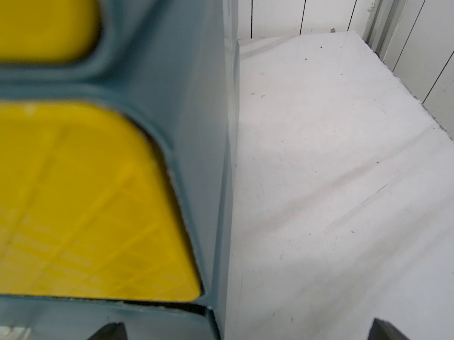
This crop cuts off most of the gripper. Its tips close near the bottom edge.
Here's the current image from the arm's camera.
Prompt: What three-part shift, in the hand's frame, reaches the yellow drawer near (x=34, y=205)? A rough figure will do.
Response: left: 4 cm / up: 6 cm / back: 2 cm

